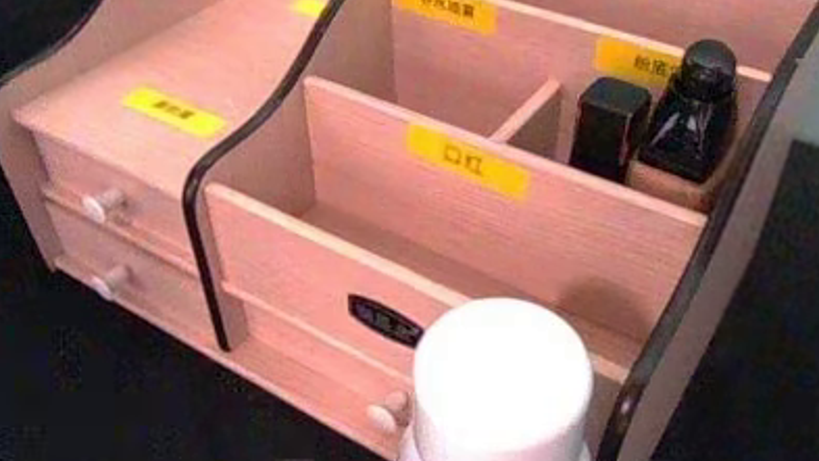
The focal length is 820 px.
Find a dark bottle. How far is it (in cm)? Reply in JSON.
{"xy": [695, 109], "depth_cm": 25.6}
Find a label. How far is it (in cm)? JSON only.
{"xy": [451, 153], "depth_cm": 29.0}
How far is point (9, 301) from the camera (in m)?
0.365
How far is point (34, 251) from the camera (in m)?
0.390
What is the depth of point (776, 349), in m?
0.348
